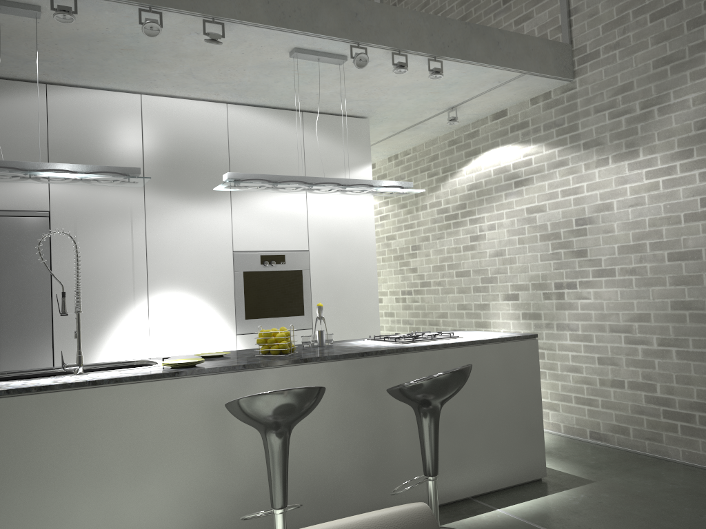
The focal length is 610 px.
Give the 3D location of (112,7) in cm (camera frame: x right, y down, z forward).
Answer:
(-136, -145, 346)

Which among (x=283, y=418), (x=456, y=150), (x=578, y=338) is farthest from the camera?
(x=456, y=150)

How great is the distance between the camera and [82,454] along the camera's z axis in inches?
109

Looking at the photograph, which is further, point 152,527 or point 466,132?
point 466,132

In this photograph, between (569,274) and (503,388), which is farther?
(569,274)

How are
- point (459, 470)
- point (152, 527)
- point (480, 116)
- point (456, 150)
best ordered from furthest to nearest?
point (456, 150)
point (480, 116)
point (459, 470)
point (152, 527)

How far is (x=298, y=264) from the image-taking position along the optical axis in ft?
17.7

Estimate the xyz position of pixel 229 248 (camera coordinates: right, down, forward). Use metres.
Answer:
(-1.04, -0.14, 5.12)

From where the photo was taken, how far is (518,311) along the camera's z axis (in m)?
5.71

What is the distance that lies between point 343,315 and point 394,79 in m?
2.12

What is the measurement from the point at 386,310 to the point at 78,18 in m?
5.07

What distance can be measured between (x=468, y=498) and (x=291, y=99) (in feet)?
11.3

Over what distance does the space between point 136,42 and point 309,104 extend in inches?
69.7

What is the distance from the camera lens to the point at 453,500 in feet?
12.2

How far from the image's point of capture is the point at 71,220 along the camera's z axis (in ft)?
14.9

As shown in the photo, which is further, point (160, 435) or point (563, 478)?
point (563, 478)

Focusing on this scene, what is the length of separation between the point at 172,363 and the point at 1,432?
0.79 metres

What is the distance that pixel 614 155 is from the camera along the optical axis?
4.76m

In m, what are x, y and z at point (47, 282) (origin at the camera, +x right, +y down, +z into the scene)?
(-2.20, 0.13, 4.41)

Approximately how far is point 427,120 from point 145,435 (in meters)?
4.28

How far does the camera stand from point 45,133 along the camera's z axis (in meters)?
4.51

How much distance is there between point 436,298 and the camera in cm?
682

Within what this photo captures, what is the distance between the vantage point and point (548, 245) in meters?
5.37
